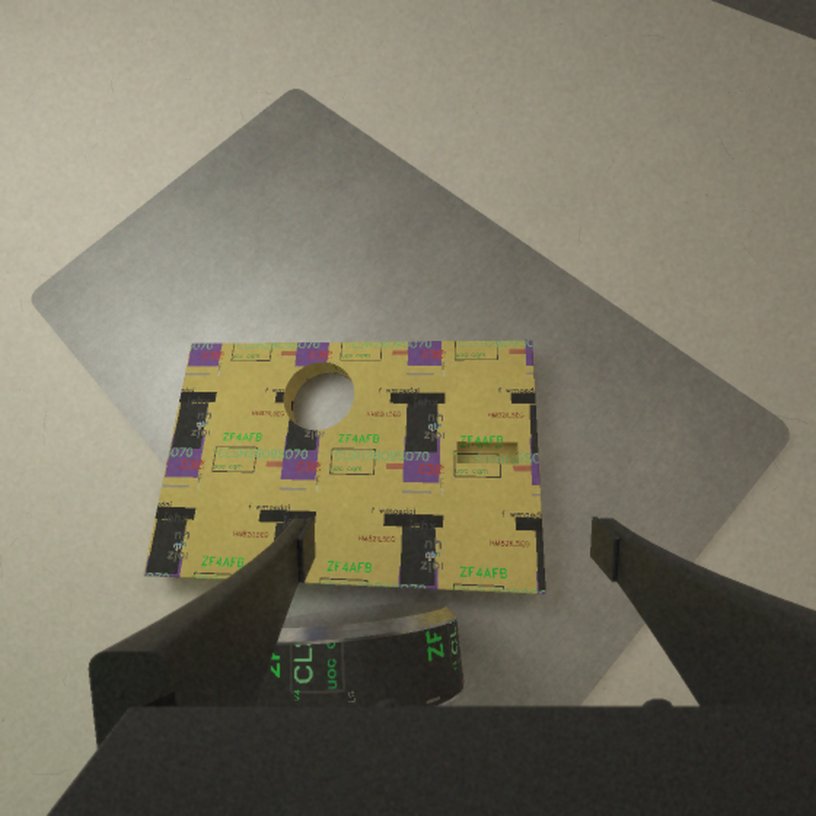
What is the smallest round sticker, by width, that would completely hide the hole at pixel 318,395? approx. 4 centimeters
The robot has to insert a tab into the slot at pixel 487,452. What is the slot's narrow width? approx. 1 centimeter
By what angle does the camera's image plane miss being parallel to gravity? approx. 71°
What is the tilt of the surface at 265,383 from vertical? approx. 90°
